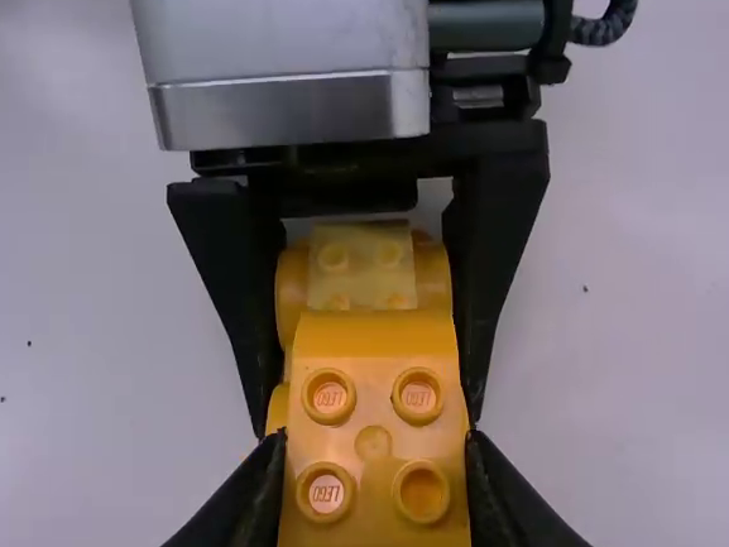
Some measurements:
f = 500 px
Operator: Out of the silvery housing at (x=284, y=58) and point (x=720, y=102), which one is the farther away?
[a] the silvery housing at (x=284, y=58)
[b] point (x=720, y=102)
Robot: [b]
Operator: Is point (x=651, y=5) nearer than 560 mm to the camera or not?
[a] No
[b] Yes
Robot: [b]
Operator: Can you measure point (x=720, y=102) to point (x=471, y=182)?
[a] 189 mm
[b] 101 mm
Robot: [a]
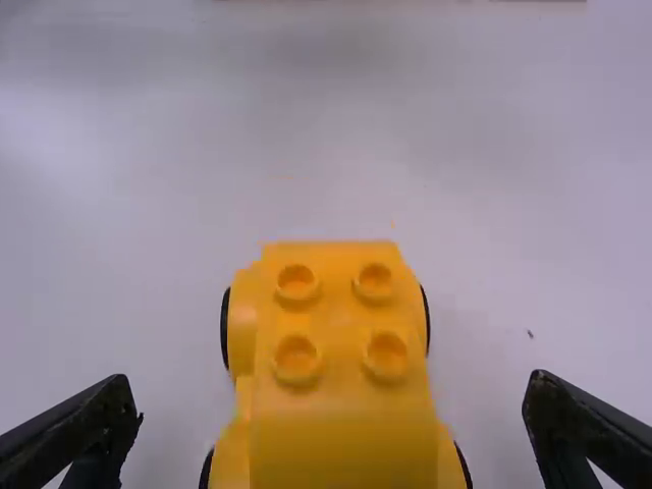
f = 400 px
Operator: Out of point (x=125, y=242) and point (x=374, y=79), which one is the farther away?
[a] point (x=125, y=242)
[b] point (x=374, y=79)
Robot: [b]
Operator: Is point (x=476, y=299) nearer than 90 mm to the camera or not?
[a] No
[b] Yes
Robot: [a]
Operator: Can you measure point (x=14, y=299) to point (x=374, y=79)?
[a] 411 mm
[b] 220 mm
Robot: [b]
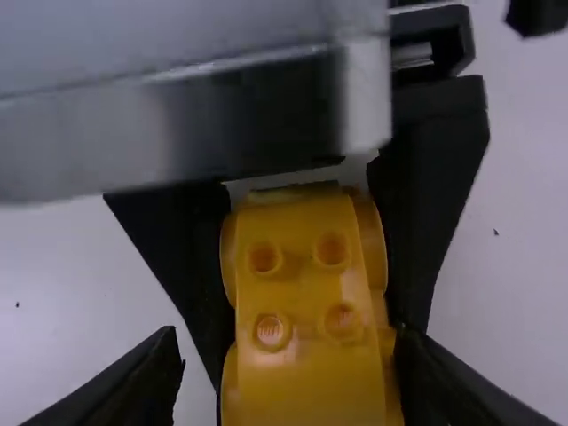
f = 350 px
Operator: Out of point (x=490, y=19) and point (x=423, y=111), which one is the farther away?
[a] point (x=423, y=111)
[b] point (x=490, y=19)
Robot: [b]
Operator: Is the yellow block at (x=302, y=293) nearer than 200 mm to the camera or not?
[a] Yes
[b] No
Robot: [a]
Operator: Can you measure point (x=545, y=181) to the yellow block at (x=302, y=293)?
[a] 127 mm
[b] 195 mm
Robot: [a]
